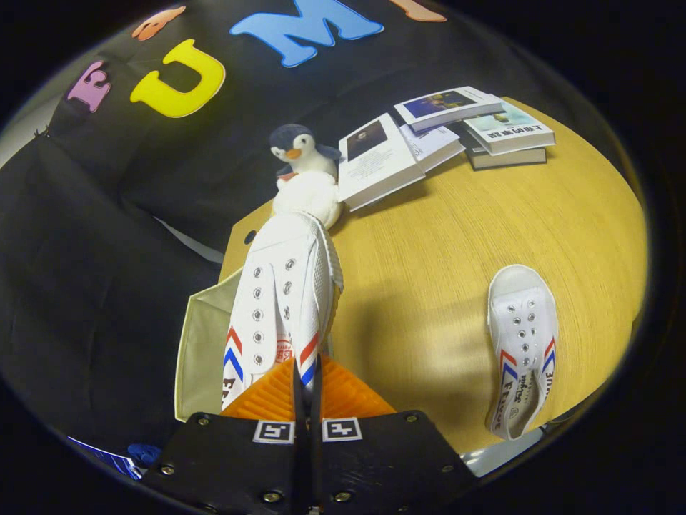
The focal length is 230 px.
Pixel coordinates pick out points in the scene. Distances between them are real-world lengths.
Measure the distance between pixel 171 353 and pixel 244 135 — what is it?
1.007m

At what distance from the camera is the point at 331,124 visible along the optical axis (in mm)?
648

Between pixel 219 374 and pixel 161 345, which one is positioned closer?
pixel 219 374

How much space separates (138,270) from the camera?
71.2cm

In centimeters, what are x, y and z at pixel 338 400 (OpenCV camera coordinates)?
(0.1, 7.5, 8.9)

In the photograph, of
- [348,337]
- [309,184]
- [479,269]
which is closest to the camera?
[479,269]

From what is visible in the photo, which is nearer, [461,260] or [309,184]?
[461,260]

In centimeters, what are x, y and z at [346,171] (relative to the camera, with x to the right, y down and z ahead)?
(1.4, -21.1, 47.4)

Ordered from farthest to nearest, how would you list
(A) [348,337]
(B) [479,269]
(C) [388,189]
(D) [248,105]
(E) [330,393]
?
(D) [248,105] → (C) [388,189] → (A) [348,337] → (B) [479,269] → (E) [330,393]

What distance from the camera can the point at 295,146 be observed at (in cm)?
45.6

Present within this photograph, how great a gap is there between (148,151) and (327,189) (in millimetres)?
806

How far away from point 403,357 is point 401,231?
239mm

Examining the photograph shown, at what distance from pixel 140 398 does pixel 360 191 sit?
41.61 inches

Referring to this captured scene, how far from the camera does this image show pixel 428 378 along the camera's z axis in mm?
252

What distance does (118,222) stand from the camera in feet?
2.208

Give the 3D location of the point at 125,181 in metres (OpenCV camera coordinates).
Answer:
(-0.955, -0.424, 0.660)

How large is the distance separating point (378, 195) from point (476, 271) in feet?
0.747

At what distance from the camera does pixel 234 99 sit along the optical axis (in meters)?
0.521

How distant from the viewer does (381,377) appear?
288 mm

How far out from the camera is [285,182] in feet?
1.706

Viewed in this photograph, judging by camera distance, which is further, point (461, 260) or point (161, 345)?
point (161, 345)

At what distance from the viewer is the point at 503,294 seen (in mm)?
220

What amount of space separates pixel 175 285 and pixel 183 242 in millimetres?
274
